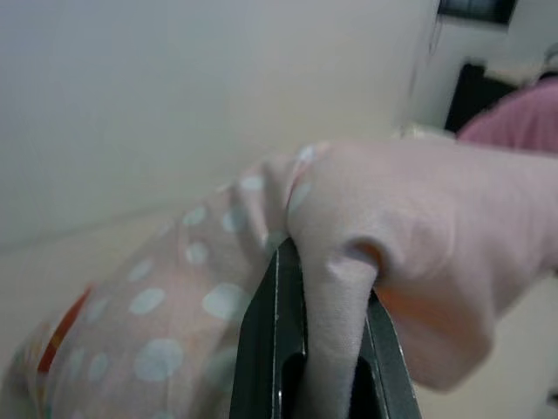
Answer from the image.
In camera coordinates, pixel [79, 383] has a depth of 9.7 centimeters.
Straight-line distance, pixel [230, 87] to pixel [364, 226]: 85.7 centimeters.
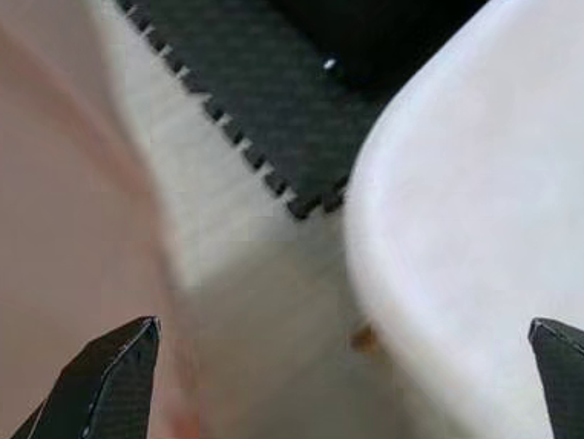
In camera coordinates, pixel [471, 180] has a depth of 39.5 centimeters.
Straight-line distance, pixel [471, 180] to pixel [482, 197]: 1.3 centimeters.
